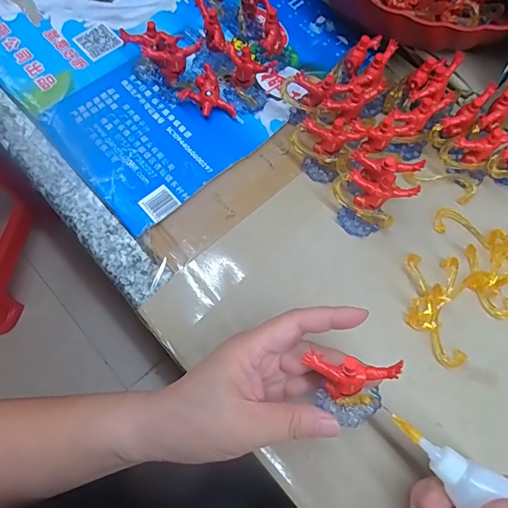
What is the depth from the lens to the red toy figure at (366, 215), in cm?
31.1
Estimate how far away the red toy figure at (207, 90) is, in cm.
35.2
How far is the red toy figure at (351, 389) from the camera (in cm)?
22.8
